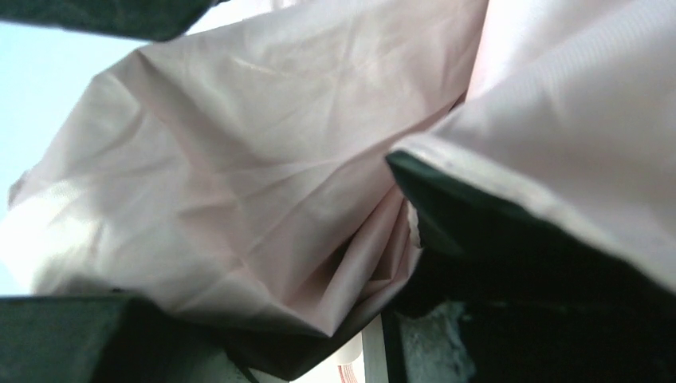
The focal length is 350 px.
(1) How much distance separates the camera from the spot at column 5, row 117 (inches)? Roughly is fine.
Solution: 18 in
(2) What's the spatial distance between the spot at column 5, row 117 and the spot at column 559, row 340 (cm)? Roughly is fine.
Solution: 66 cm
